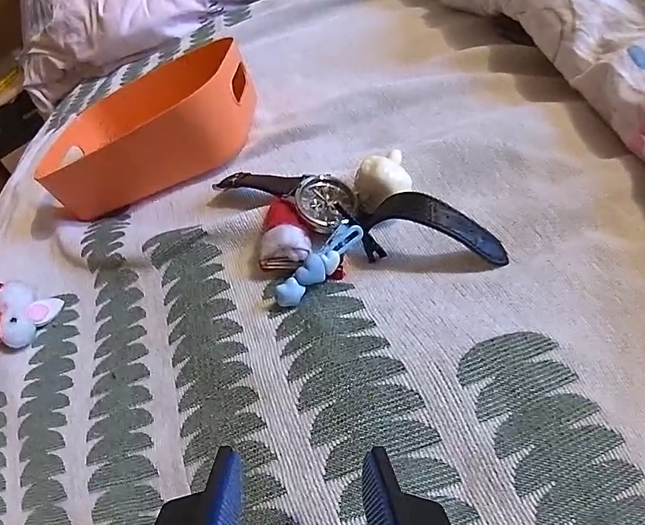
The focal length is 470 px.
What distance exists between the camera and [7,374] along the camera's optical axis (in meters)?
0.280

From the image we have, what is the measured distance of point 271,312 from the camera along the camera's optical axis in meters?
0.238

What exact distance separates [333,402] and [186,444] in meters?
0.075

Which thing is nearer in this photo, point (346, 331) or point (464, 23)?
point (346, 331)

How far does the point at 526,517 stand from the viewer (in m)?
0.134

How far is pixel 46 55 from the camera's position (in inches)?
29.36

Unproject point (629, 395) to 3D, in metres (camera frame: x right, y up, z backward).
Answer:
(0.126, -0.048, -0.156)

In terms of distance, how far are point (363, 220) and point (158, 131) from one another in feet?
0.556

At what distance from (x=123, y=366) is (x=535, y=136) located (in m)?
0.295

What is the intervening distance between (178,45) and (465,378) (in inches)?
27.81

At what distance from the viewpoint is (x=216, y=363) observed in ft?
0.741

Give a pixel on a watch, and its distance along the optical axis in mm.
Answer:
[327, 202], 266 mm

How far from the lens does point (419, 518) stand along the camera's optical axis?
81 millimetres

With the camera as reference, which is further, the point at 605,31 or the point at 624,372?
the point at 605,31

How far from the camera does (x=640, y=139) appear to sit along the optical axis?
0.229 metres

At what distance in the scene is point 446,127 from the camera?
0.309m

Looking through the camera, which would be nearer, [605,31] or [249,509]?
[249,509]

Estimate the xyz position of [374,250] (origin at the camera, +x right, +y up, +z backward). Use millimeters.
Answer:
(27, 7, -250)
